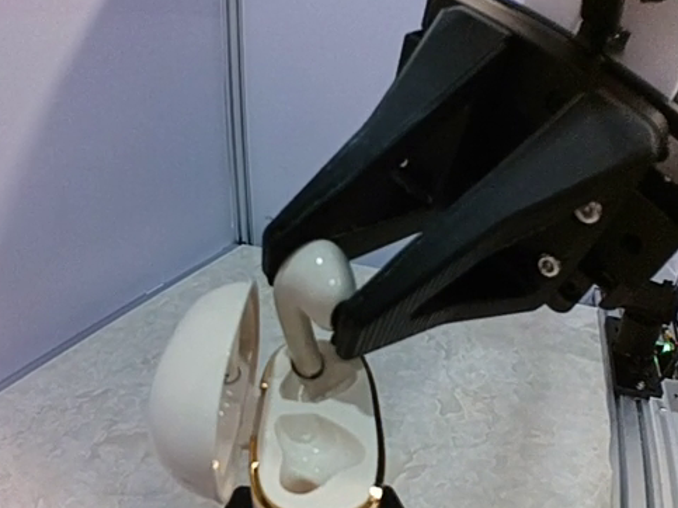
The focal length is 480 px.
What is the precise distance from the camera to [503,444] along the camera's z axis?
458mm

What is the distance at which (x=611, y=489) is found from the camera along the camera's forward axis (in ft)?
1.255

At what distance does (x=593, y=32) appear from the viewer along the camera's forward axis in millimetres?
107

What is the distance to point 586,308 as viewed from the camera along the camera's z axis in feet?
2.387

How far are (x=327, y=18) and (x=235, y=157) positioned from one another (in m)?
0.348

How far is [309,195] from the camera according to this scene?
0.094m

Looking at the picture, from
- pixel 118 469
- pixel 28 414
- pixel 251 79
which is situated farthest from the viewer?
pixel 251 79

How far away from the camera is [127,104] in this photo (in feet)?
2.264

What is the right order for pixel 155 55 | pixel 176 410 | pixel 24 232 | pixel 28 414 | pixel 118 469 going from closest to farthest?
1. pixel 176 410
2. pixel 118 469
3. pixel 28 414
4. pixel 24 232
5. pixel 155 55

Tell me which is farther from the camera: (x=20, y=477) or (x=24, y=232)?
(x=24, y=232)

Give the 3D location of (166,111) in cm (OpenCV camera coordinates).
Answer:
(-30.0, -25.2, 77.7)

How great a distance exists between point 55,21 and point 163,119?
0.903 ft

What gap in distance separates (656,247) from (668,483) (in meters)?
0.434

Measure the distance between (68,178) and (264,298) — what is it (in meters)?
0.363

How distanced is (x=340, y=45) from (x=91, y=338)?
2.149 feet

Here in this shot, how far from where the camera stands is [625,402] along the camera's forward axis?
19.84 inches

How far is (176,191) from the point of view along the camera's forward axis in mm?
840

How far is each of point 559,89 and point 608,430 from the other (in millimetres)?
500

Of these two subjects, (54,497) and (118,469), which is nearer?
(54,497)

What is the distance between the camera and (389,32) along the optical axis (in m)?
0.781

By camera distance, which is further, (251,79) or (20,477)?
(251,79)

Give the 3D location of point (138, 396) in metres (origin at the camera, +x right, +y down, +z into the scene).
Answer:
(-0.240, 0.171, 0.522)

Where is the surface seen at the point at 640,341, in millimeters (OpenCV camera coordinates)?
(407, 115, 550)
